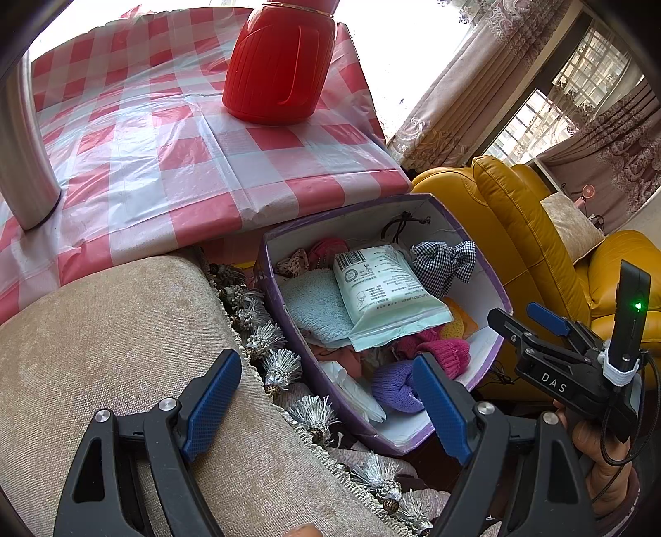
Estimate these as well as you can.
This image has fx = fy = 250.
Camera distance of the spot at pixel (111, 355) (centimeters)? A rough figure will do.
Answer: Around 8 cm.
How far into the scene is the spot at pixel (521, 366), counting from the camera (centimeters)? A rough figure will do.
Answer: I'd say 13 cm.
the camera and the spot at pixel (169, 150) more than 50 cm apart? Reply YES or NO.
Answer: NO
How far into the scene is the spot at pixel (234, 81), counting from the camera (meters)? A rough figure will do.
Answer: It's 0.22 m away.
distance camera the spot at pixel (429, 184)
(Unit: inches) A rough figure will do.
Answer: Roughly 26 in.
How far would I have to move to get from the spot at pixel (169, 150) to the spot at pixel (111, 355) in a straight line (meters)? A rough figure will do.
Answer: Roughly 0.23 m.
